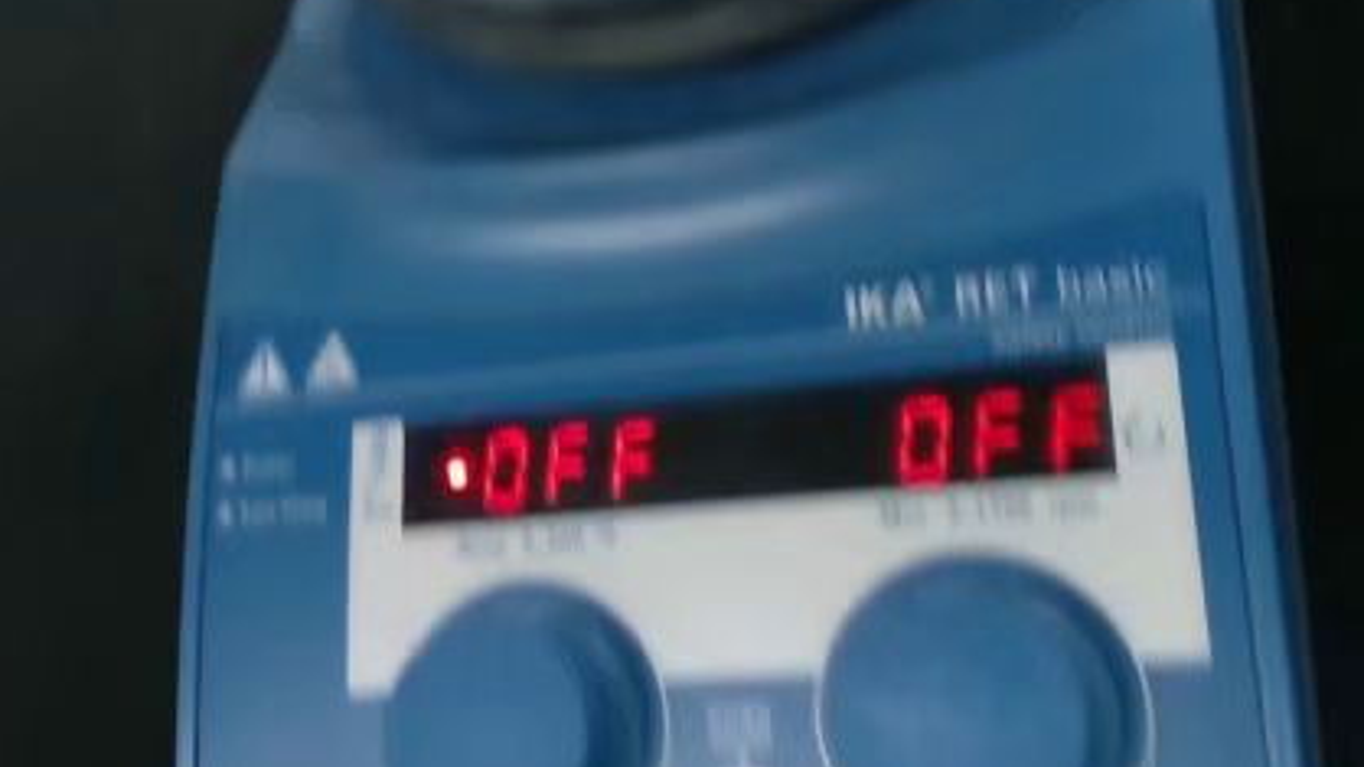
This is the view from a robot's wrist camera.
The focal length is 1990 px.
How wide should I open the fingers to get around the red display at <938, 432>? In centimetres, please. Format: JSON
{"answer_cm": 1.3}
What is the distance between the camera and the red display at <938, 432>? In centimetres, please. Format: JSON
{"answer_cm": 26.7}
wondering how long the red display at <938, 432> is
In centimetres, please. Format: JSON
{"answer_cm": 10.3}
